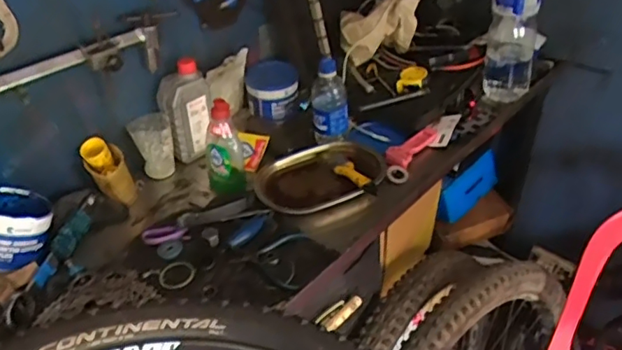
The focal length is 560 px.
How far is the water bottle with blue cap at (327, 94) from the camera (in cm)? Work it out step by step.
Opposite edges: (324, 56), (333, 141)
Physical size: about 15.4 cm
Apparent size = sqrt((333 - 324)^2 + (141 - 56)^2) = 85 px
Distance = focal length * physical size / apparent size = 560 * 15.4 / 85 = 101.5 cm
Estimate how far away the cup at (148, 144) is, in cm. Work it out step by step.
Opposite edges: (143, 115), (169, 176)
Physical size: about 11.7 cm
Apparent size = sqrt((169 - 143)^2 + (176 - 115)^2) = 66 px
Distance = focal length * physical size / apparent size = 560 * 11.7 / 66 = 99.3 cm
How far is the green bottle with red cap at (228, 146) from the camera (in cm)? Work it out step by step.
Opposite edges: (218, 98), (229, 194)
Physical size: about 15.9 cm
Apparent size = sqrt((229 - 218)^2 + (194 - 98)^2) = 97 px
Distance = focal length * physical size / apparent size = 560 * 15.9 / 97 = 91.8 cm
